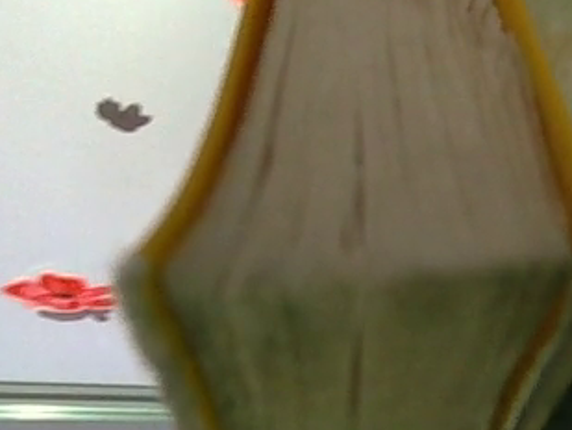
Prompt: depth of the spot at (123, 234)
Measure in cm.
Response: 70.2 cm

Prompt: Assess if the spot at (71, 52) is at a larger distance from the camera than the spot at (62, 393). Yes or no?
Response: No

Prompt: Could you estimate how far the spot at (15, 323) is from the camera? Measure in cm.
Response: 79.7 cm

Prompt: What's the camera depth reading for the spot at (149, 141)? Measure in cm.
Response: 61.0 cm

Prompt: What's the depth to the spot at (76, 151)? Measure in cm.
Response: 61.0 cm

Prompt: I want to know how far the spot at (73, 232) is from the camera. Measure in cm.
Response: 69.1 cm

